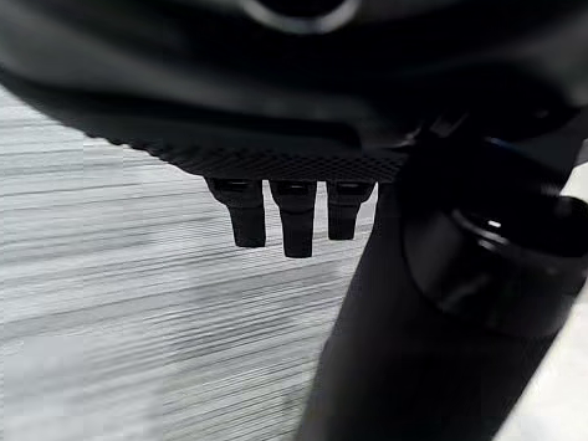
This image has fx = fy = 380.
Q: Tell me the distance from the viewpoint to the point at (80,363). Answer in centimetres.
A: 57.7 centimetres
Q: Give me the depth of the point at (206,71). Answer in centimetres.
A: 5.6 centimetres
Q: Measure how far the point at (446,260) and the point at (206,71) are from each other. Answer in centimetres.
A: 4.7 centimetres
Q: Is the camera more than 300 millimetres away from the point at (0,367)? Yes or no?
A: Yes
